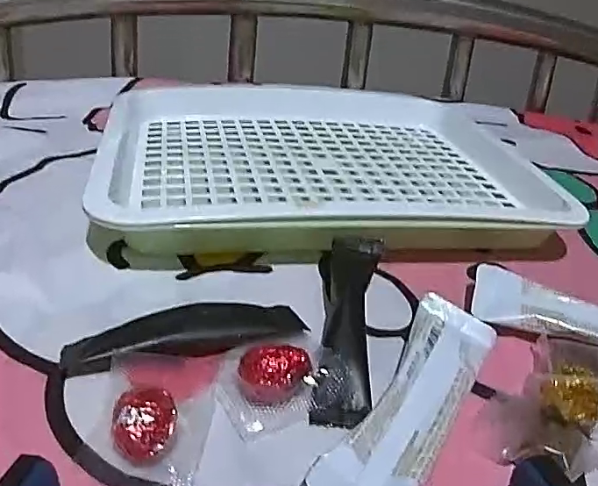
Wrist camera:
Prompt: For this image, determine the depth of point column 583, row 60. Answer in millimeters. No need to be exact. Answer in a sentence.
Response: Its depth is about 684 mm.

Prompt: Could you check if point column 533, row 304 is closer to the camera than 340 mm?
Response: yes

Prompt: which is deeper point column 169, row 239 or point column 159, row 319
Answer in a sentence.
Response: It's point column 169, row 239.

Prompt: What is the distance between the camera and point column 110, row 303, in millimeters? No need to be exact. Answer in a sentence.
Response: The camera is 250 mm from point column 110, row 303.

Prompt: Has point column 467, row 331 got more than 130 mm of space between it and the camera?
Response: yes

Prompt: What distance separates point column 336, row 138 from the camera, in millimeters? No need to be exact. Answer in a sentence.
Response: That's 453 mm.

